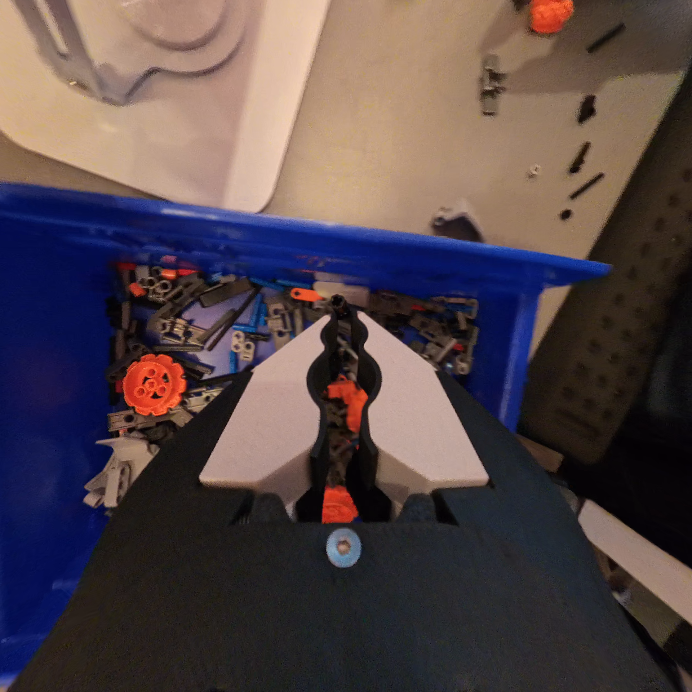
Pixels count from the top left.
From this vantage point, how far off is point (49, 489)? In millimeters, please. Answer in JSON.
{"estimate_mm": 160}
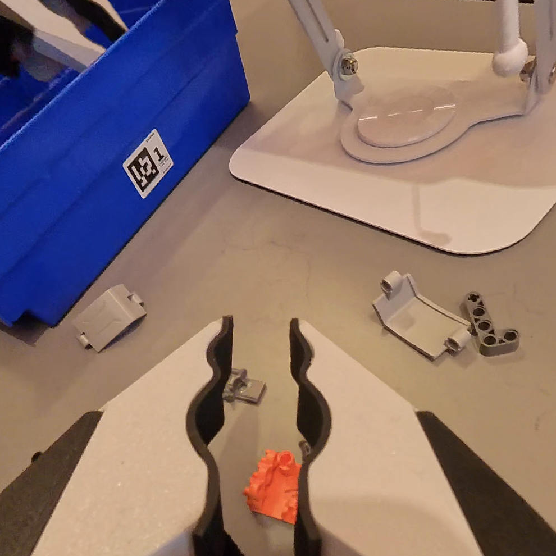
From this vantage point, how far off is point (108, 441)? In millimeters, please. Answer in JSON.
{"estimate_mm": 80}
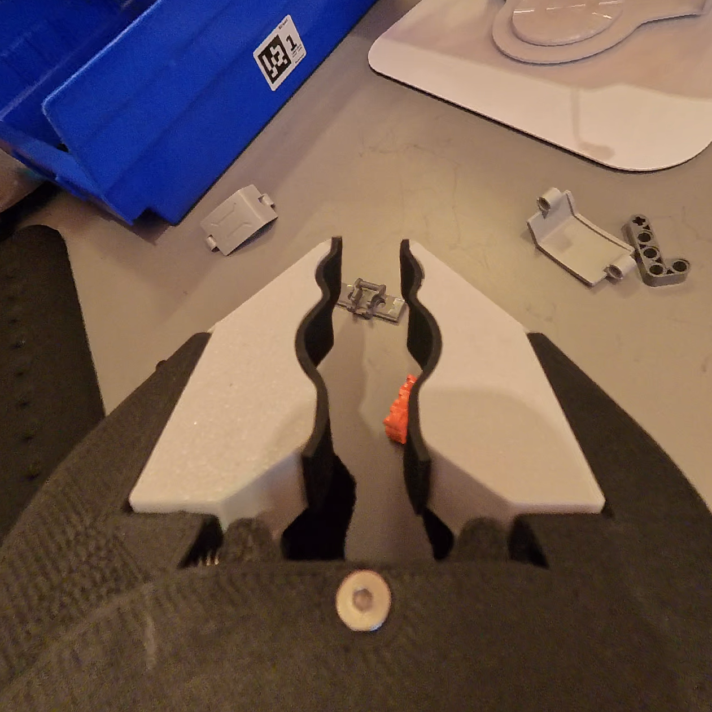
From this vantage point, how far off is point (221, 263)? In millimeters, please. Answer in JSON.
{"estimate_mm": 268}
